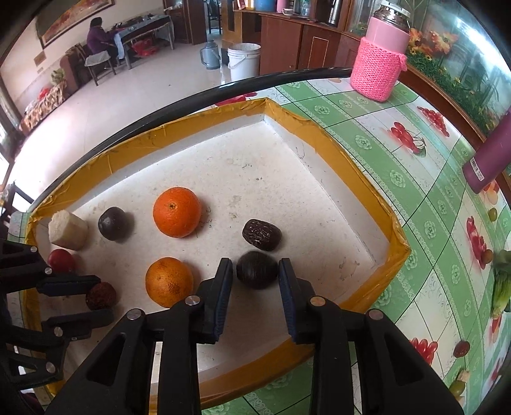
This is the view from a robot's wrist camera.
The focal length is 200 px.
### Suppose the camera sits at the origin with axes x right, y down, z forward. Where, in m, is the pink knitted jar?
[0.184, -0.216, 0.183]

